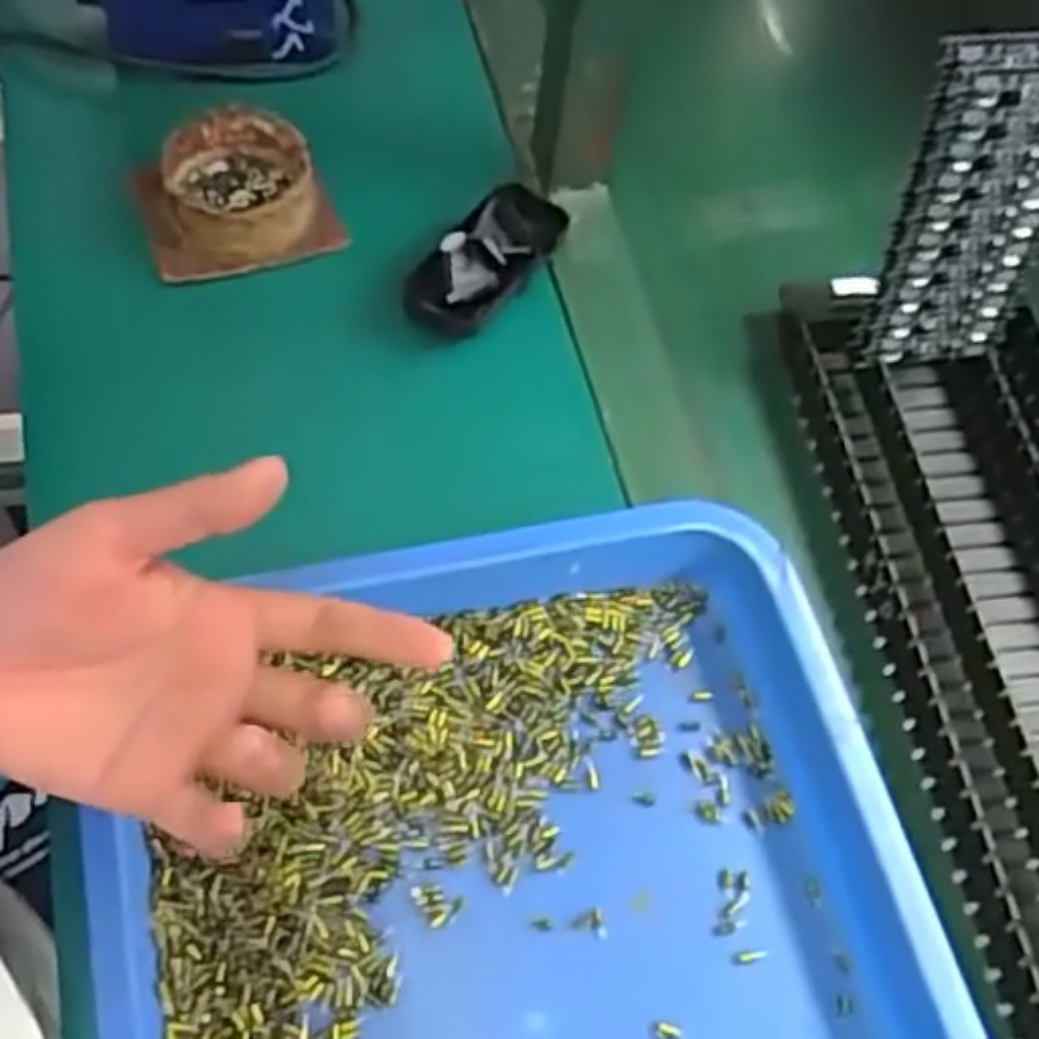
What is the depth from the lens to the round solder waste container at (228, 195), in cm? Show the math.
Edge pixels: (141, 219), (316, 170)
Actual size across the view ≈ 10.7 cm
Apparent size = √((316 - 141)² + (219 - 170)²) = 182 px
Focal length ≈ 1180 px
Distance from the camera = focal length × actual size / apparent size = 1180 × 10.7 / 182 = 69.4 cm
